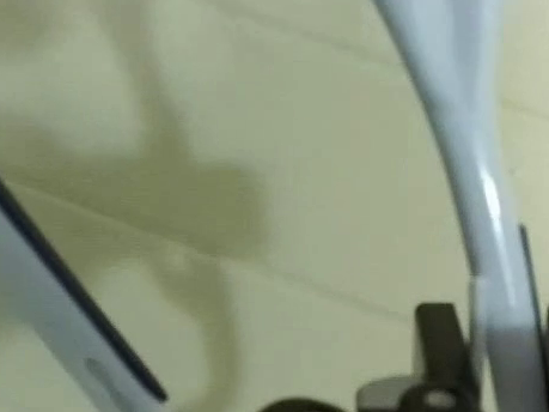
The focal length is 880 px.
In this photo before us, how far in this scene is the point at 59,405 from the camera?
0.332 m

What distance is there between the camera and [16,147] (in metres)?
0.343

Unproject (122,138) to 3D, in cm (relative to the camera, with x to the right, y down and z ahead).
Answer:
(-5.6, -2.5, 33.5)

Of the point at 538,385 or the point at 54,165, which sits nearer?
the point at 538,385

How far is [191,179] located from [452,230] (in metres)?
0.097

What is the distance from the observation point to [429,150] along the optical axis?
1.028ft

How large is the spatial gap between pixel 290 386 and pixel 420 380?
0.604 feet

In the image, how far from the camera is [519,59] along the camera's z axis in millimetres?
310

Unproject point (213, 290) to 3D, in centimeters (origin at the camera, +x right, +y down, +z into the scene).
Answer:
(-2.2, 3.1, 32.3)

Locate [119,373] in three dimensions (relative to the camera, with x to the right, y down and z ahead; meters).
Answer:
(-0.028, 0.031, 0.162)

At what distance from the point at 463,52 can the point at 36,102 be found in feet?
0.741

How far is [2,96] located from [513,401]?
0.820ft

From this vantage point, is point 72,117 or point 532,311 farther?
point 72,117

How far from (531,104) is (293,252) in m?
0.100

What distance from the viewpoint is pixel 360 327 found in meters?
0.311

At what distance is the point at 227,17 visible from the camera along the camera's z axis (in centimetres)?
33.1

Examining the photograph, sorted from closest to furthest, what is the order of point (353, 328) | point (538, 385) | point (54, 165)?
point (538, 385), point (353, 328), point (54, 165)

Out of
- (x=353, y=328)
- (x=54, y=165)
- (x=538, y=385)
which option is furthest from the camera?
(x=54, y=165)

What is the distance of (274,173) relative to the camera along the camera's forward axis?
323 mm

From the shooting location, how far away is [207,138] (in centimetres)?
32.8

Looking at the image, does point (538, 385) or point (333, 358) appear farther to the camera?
point (333, 358)

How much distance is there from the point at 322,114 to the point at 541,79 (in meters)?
0.079

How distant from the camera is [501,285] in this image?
159 millimetres
